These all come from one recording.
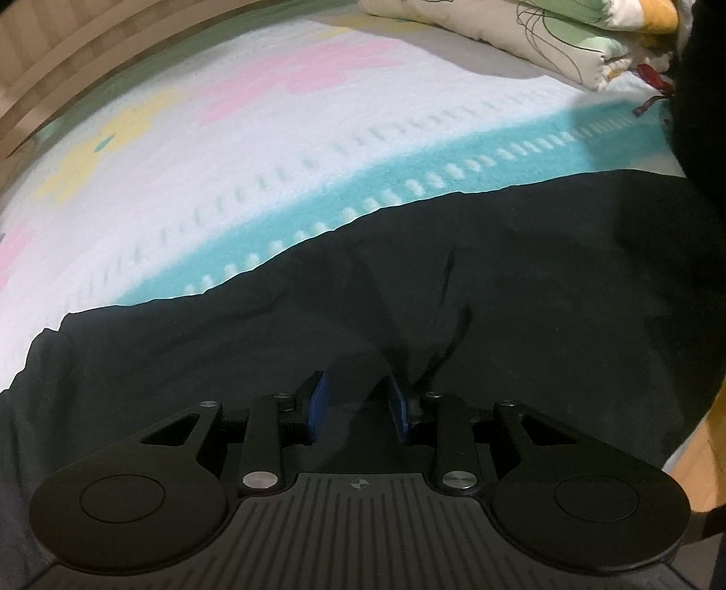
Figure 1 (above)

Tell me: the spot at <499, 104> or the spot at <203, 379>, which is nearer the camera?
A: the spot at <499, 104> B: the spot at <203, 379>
B
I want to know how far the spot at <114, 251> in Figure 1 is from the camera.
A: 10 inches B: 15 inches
A
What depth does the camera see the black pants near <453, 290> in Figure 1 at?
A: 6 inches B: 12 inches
A
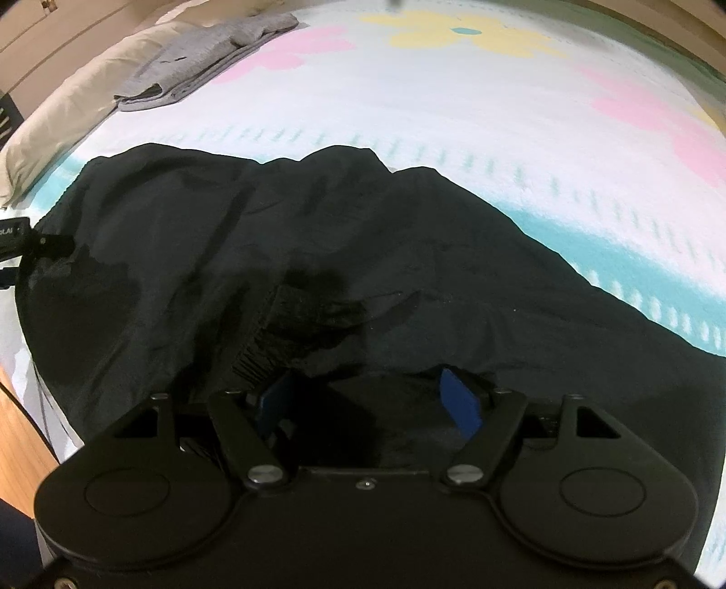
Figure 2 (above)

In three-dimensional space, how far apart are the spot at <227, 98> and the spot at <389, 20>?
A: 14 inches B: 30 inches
A
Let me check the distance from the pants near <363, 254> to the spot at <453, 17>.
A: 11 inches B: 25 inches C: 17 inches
B
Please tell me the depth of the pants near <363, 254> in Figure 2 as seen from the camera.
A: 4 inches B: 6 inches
B
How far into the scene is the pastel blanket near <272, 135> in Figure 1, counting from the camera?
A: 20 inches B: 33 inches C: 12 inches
C
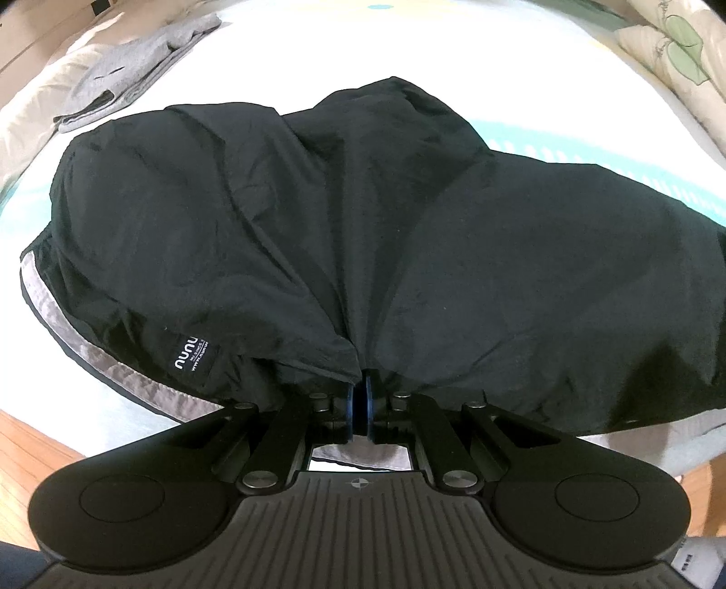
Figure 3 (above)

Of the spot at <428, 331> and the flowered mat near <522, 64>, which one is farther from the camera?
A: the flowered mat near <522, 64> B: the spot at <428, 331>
A
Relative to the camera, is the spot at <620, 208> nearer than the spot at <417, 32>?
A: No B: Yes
B
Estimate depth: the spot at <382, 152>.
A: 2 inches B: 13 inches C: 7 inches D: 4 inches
C
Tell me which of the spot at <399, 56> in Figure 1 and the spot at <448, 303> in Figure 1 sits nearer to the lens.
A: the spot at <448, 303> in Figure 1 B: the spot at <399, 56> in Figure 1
A
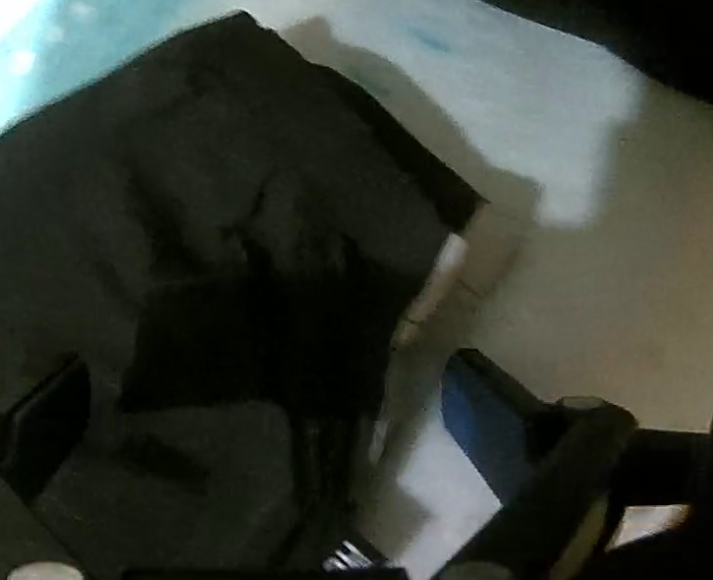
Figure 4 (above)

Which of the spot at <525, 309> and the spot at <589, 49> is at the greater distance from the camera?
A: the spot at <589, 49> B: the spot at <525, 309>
A
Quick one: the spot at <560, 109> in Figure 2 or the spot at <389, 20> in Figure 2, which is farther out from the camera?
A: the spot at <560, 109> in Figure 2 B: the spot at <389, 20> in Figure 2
B
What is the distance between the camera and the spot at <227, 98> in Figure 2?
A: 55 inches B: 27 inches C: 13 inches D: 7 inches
C
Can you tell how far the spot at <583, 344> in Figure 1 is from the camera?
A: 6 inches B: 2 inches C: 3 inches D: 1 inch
A
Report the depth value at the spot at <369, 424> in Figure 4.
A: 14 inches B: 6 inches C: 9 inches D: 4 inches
B
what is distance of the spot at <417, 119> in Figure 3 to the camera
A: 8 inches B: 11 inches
A
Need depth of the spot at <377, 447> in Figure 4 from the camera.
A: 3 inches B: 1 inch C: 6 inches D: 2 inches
C
